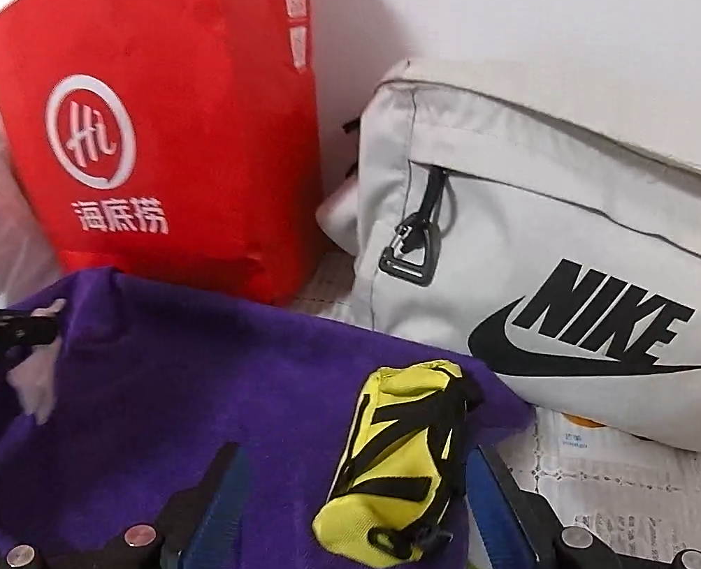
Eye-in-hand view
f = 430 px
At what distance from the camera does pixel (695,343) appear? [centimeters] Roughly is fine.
Around 17 centimetres.

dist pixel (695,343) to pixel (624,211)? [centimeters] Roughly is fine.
Around 8 centimetres.

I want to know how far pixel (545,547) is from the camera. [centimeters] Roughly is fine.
Around 7 centimetres.

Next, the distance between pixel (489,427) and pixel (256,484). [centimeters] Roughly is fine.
Around 13 centimetres.

